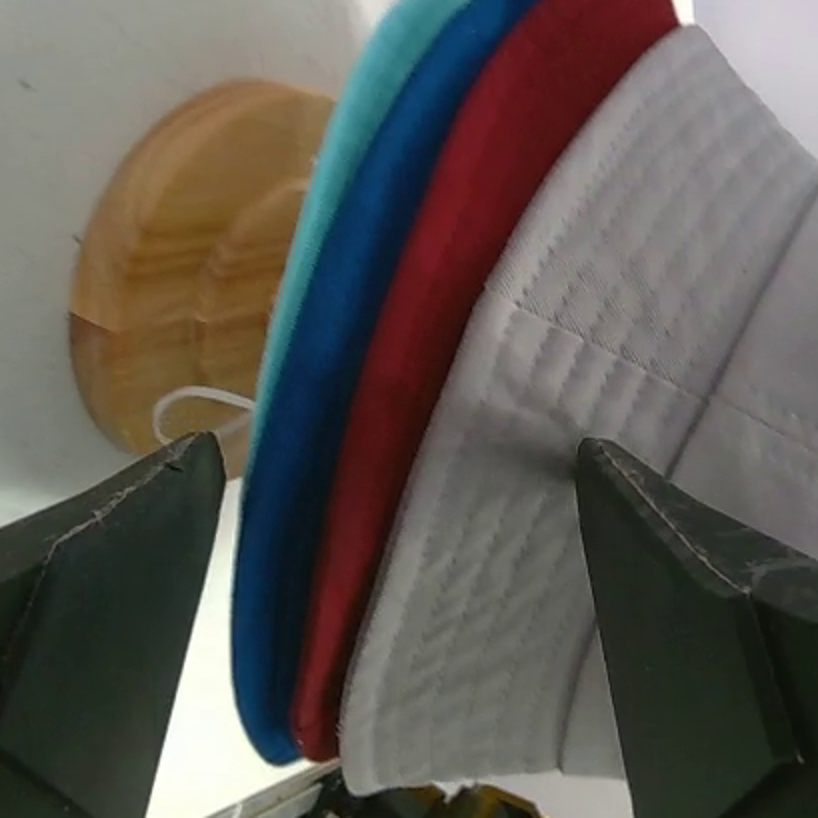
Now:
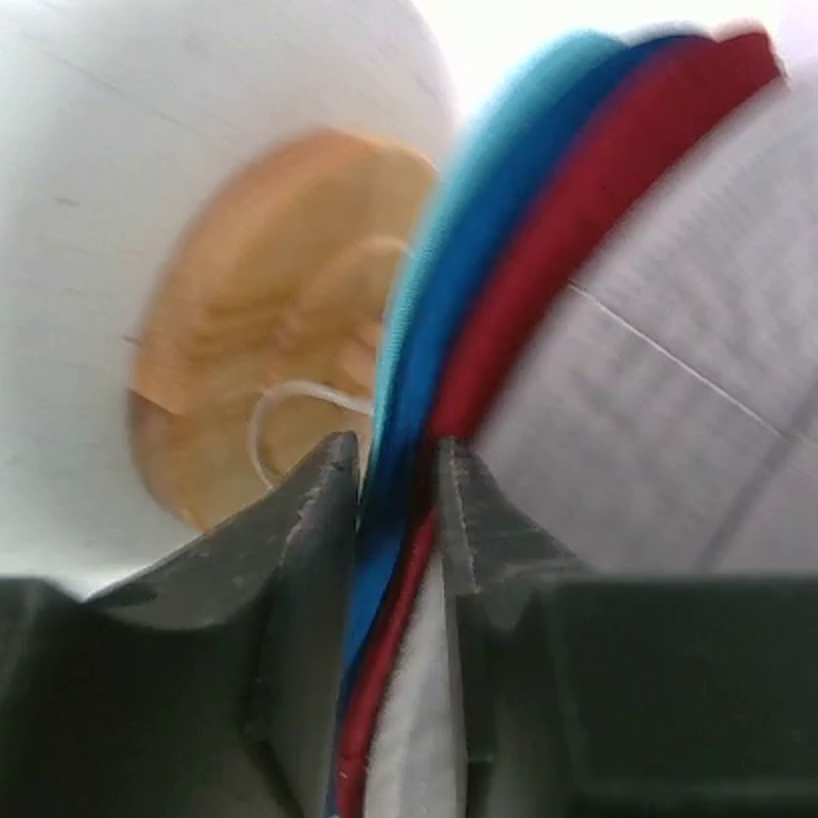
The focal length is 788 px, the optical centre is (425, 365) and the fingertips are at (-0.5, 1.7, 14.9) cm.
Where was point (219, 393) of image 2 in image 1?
[154, 315]
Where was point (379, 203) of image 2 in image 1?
[303, 146]
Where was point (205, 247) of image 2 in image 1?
[141, 169]
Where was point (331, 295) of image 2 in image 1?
[262, 231]
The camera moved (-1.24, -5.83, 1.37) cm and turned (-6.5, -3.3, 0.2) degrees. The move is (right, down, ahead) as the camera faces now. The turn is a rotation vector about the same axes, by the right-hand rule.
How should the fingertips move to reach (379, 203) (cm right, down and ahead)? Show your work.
Match in image 1: (303, 146)
Lens distortion: small
Corrected for the turn = (303, 146) rotated by (6.5, 3.3, -0.2) degrees = (344, 49)
Disparity in y = 49 - 203 = -154 px
Pixels from centre = 49 - 365 = -316 px
Depth = (focal length * move down - pixels from centre * move ahead) / disparity = (788 * (-5.83) - (-316) * 1.37) / (-154) = (-4594.04 - (-432.92)) / (-154) = -4161.12 / (-154) = 27.0 cm
Right of the camera = (x - centre x) * depth / focal length = (379 - 425) * 27.0 / 788 = -1.6 cm
Down from the camera = (y - centre y) * depth / focal length = (203 - 365) * 27.0 / 788 = -5.6 cm
Offset = (right, down, depth) - fingertips = (-1.6, -5.6, 27.0) - (-0.5, 1.7, 14.9) = (-1.1, -7.3, 12.1) cm
Between the fingers? no
